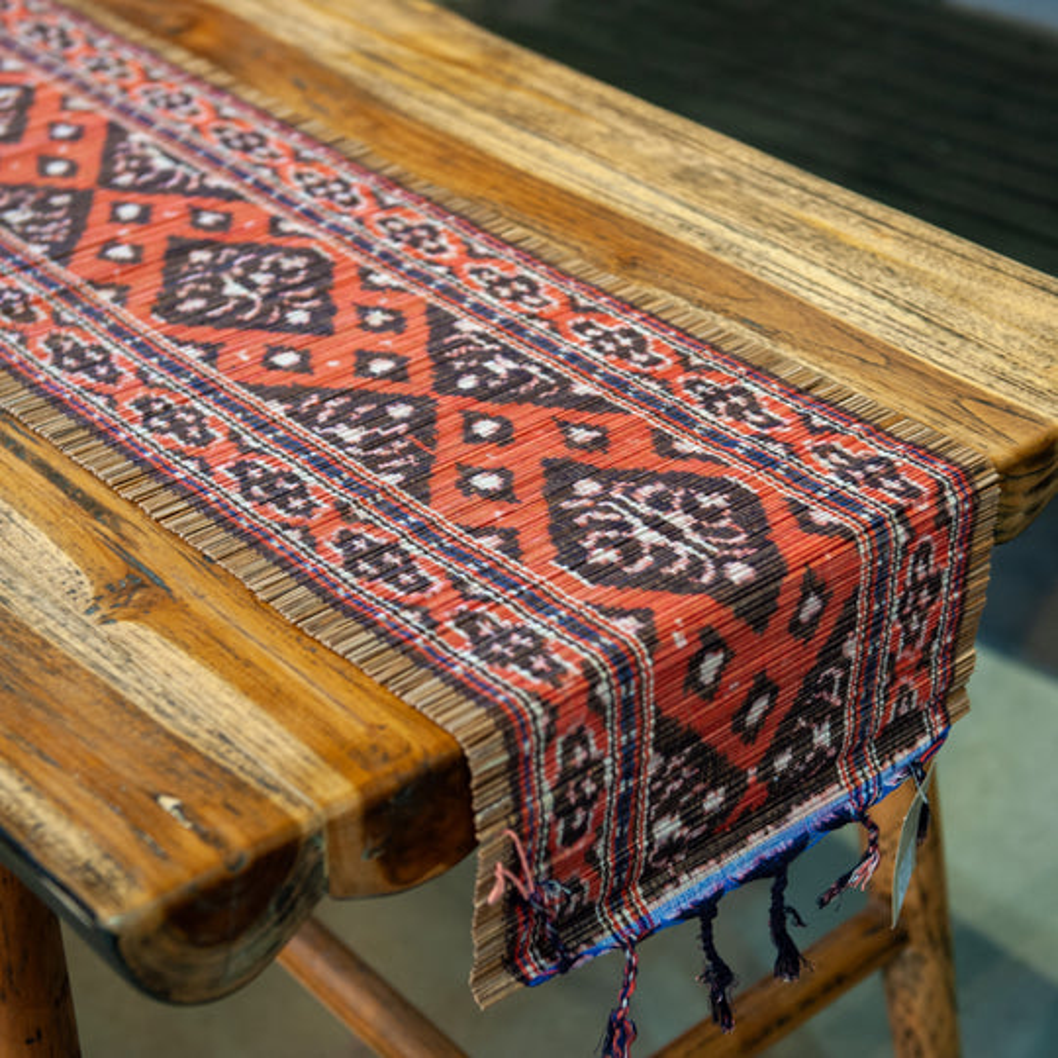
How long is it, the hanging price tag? Approx. 3 in.
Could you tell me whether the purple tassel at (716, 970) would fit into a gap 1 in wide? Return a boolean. True
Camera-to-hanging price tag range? Approx. 48 in.
